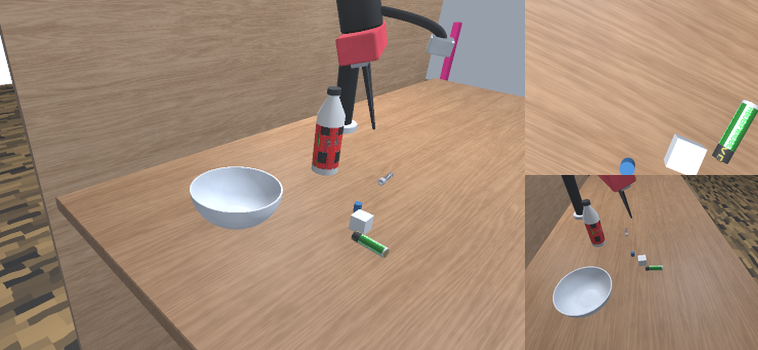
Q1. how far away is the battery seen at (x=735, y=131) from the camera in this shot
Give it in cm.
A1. 29.4 centimetres

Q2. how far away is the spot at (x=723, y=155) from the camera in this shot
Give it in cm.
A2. 29.4 centimetres

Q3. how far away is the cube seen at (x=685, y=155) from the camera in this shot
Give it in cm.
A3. 28.2 centimetres

